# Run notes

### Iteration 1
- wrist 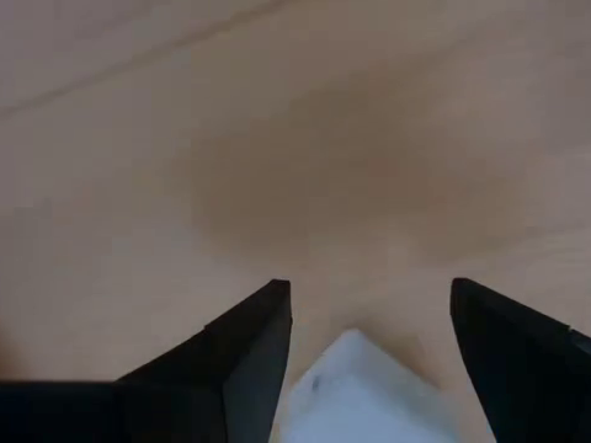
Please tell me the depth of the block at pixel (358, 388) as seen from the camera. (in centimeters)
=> 12.2cm
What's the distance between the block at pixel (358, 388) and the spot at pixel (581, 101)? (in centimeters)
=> 11.1cm

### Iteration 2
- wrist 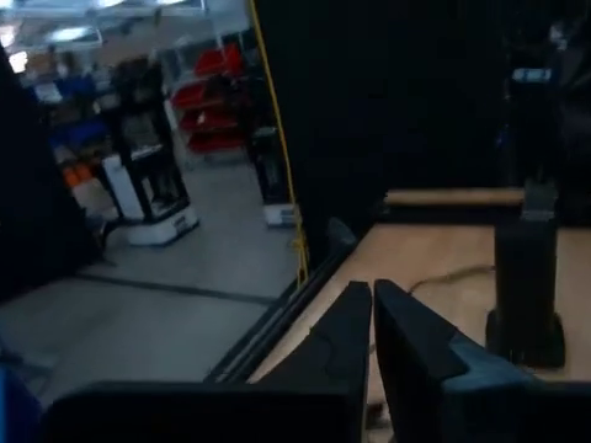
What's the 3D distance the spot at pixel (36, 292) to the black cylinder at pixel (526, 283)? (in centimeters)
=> 365.3cm
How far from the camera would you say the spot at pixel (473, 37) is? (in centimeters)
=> 105.4cm
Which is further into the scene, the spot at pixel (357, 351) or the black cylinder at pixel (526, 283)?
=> The black cylinder at pixel (526, 283)
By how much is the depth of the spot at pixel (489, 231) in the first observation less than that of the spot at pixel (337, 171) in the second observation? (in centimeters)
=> 140.5cm
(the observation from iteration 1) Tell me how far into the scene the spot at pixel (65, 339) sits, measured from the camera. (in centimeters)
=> 15.2cm
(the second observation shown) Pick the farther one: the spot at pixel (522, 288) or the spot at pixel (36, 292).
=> The spot at pixel (36, 292)
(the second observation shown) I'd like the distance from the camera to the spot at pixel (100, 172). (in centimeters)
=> 344.9cm
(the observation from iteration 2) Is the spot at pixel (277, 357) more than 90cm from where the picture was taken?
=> No
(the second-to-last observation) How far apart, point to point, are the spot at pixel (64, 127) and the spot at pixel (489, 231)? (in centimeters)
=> 14.0cm
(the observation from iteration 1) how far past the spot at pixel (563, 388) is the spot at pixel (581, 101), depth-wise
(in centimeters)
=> 5.5cm
